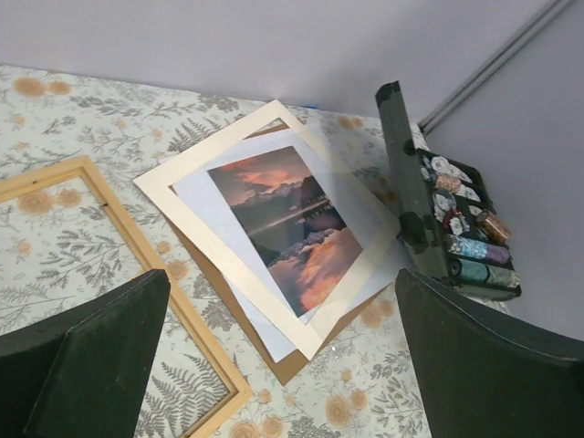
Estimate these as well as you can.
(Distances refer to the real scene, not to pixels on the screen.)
The estimated distance from the spot at pixel (57, 243) to the spot at pixel (309, 421) is 41.4 centimetres.
The estimated distance from the spot at pixel (518, 73) to the spot at pixel (111, 399) is 102.4 centimetres.
The estimated distance from the spot at pixel (202, 233) to the spot at pixel (136, 334) is 49.4 centimetres.
Behind the spot at pixel (111, 399), at a greater camera distance, sits the spot at pixel (309, 421), by 44.1 centimetres.
The spot at pixel (202, 233) sits 60.0 centimetres from the camera.
Seen from the camera, the spot at pixel (518, 73) lies at a depth of 87.6 centimetres.
The additional distance from the camera to the spot at pixel (57, 243), beyond the spot at pixel (136, 334), is 38.7 centimetres.
In this image, the depth of the spot at pixel (507, 328) is roughly 8.6 centimetres.
